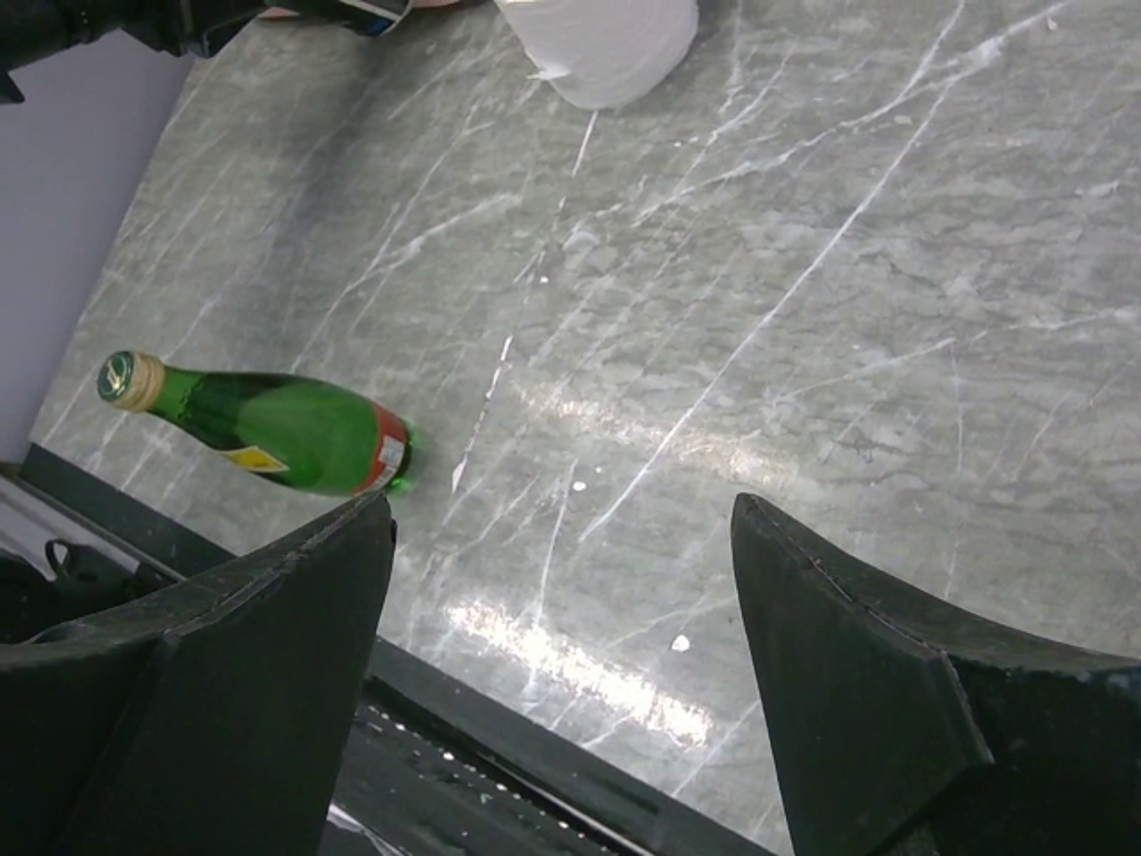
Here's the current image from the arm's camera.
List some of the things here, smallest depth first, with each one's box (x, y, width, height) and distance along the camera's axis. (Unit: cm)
green glass bottle: [96, 351, 316, 145]; 38.6 cm
white paper roll: [496, 0, 203, 111]; 43.2 cm

